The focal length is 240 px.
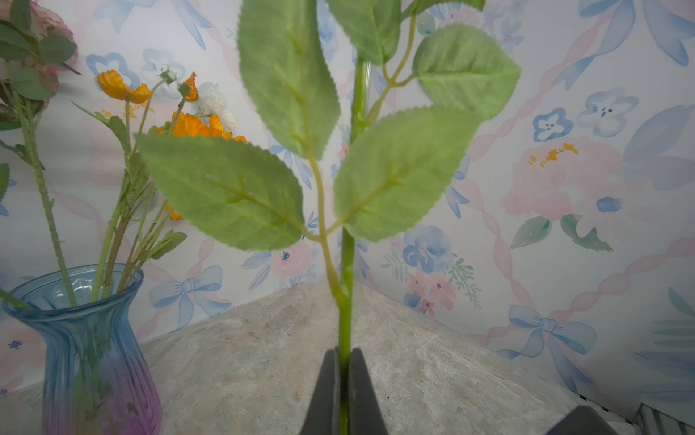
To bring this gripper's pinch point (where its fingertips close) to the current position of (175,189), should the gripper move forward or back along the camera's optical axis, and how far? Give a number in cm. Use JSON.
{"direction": "back", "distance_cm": 1.9}

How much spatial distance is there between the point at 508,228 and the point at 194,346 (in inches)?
28.11

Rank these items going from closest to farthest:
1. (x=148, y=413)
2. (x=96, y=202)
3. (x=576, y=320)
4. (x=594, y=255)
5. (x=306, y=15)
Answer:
(x=306, y=15)
(x=148, y=413)
(x=96, y=202)
(x=594, y=255)
(x=576, y=320)

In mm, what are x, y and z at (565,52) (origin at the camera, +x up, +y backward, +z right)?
(299, -453, 418)

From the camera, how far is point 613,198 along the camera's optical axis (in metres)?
0.435

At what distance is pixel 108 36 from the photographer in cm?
38.8

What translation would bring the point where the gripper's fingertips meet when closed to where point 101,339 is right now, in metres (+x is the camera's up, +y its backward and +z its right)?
(-0.064, -0.164, -0.256)

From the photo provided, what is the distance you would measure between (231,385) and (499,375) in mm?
506

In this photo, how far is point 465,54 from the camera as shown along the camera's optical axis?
8.4cm

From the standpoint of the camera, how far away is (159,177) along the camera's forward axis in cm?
7.2

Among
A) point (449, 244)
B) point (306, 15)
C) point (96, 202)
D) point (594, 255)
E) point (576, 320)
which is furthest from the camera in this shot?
point (449, 244)

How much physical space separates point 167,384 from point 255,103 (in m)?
0.503

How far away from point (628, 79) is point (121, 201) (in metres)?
0.781

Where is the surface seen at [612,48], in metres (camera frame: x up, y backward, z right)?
(0.278, -0.413, 0.460)

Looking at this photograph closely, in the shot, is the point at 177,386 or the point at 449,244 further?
the point at 449,244

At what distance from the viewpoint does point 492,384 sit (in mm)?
458

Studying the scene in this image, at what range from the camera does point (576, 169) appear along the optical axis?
464 mm

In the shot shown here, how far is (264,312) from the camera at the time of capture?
1.982 ft

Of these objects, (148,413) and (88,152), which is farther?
(88,152)

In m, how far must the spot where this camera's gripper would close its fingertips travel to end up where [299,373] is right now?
0.416

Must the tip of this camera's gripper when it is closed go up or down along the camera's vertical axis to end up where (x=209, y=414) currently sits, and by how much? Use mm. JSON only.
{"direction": "down", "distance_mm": 217}

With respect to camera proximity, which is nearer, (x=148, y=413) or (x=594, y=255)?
(x=148, y=413)

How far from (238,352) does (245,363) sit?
3.4 cm

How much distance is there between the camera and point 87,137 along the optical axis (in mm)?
392

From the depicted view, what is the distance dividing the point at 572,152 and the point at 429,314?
495 mm

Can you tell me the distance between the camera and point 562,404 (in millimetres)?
433

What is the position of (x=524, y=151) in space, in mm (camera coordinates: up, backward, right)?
(142, -516, 390)
